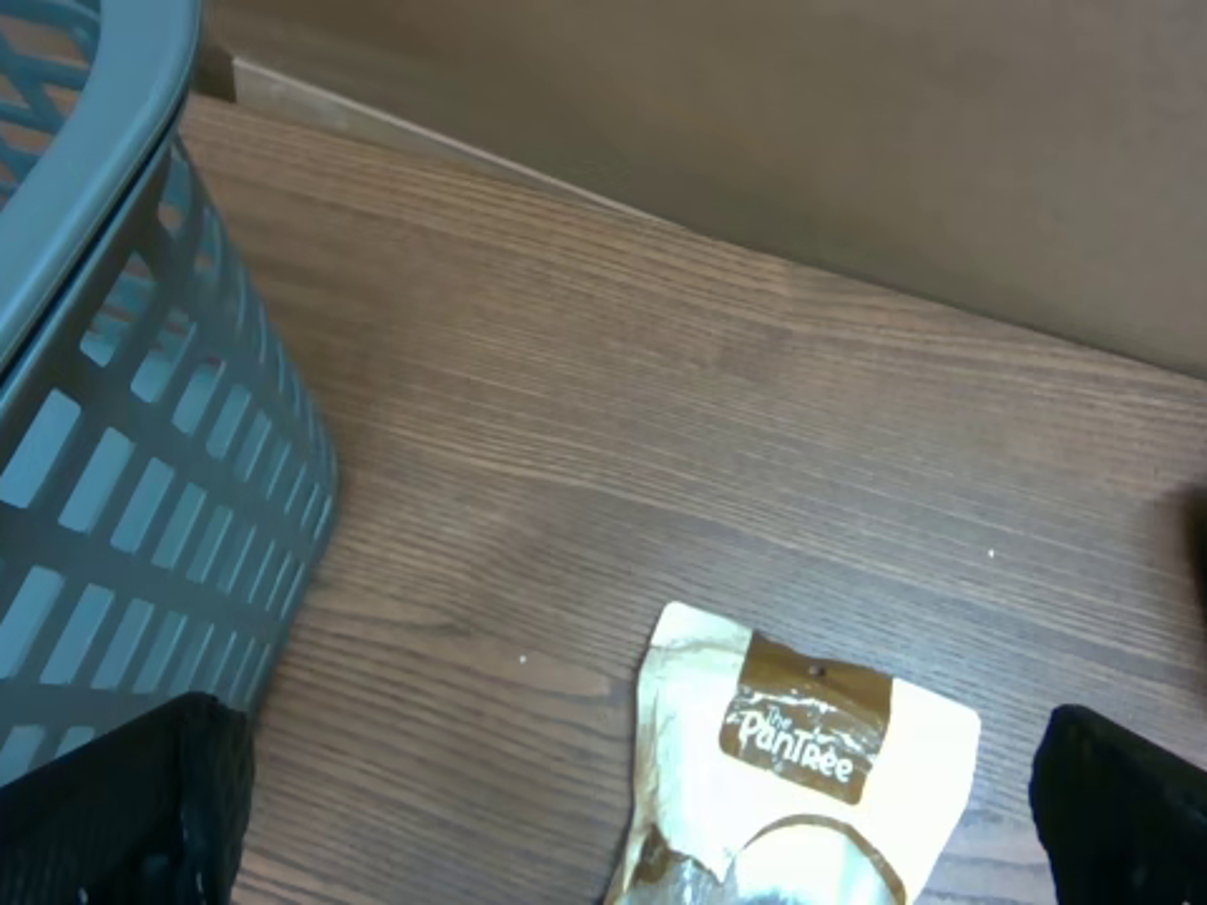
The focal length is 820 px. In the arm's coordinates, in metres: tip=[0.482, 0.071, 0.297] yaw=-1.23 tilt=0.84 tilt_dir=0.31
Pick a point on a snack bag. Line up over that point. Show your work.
Snack bag: pixel (795, 770)
Spot straight below the gripper: (608, 770)
Gap right in the picture ~ 0.081 m
Gap up in the picture ~ 0.000 m
Picture right, in the arm's axes = (cos(yaw), sin(yaw)) = (cos(-1.23), sin(-1.23)) = (0.334, -0.942)
Picture up, in the arm's axes = (-sin(yaw), cos(yaw)) = (0.942, 0.334)
Move = gap right * picture right + gap up * picture up = 0.081 * (0.334, -0.942) + 0.000 * (0.942, 0.334) = (0.027, -0.076) m
New position = tip + move = (0.482, 0.071) + (0.027, -0.076) = (0.509, -0.005) m
Distance to move = sqrt(0.027**2 + (-0.076)**2) = 0.081 m
Lined up already (within 0.02 m)? 0.081 >= 0.02, so no
